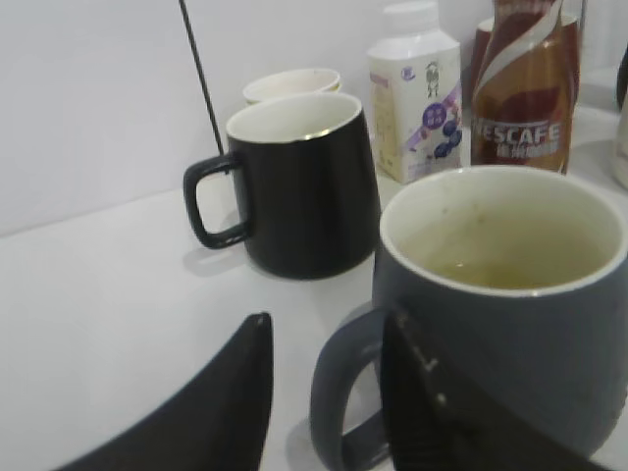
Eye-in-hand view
1. Which lies at the greater depth: the cup located at <510, 314> or point <291, 424>? Reply in plain English.
Point <291, 424> is deeper.
2. distance camera point <510, 179>
Reply in plain English.
Roughly 18.9cm from the viewpoint.
3. Give me the range from the camera to point <423, 128>. Reply in plain English.
Roughly 35.7cm.
4. Of point <149, 352> and point <121, 70>, which one is farther from the camera? Reply in plain English.
Farther: point <121, 70>
5. For point <492, 107> and point <28, 264>, whose distance to the camera is larger? Reply in plain English.
Point <28, 264> is farther.
